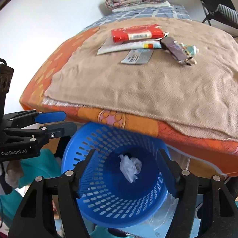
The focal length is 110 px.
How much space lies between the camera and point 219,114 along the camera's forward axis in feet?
0.407

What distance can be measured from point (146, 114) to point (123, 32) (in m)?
0.230

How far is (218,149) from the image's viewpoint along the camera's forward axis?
11.3 cm

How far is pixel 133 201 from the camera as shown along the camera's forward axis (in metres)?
0.284

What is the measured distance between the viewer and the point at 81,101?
0.231 m

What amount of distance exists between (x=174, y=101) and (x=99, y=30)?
558mm

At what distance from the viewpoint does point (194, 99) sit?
14.7 cm

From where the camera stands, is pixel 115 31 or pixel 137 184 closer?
pixel 115 31

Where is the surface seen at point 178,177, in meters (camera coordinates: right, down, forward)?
(0.042, 0.042, 0.064)

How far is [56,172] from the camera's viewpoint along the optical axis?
378mm

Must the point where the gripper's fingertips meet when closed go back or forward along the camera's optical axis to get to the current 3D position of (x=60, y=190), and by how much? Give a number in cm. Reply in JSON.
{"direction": "back", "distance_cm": 7.2}

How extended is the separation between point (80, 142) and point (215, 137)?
0.976ft

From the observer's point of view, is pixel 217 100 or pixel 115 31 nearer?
pixel 217 100

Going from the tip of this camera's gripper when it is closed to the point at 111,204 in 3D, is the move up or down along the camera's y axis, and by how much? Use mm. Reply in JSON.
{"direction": "down", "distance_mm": 205}

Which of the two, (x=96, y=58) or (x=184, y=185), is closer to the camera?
(x=184, y=185)

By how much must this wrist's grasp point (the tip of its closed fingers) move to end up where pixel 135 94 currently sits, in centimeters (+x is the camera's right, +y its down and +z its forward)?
(1.7, -8.1, 6.0)

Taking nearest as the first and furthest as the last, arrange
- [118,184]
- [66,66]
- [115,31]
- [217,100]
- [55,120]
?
[217,100] < [55,120] < [115,31] < [66,66] < [118,184]

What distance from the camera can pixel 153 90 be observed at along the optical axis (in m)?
0.177

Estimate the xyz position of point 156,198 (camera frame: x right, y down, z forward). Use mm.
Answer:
(68, 149, 164)

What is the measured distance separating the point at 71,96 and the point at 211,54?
0.367m

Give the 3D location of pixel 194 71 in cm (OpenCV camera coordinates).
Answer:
(13.9, -9.0, 16.4)

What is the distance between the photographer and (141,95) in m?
0.183

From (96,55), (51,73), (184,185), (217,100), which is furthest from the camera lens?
(51,73)

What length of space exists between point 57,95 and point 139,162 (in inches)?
14.09

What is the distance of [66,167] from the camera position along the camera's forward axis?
9.70 inches

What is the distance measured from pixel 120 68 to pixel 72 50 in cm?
41.1

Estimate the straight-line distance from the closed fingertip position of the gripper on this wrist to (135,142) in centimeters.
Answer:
25.1
